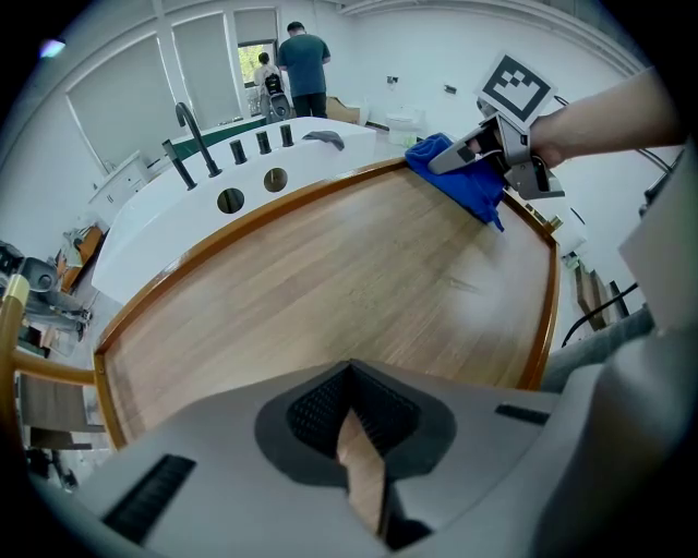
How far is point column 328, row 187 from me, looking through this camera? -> 171mm
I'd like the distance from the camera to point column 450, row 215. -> 182mm
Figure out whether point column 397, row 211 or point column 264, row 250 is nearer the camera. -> point column 264, row 250
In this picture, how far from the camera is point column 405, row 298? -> 130mm
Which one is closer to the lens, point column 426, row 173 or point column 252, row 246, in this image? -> point column 252, row 246
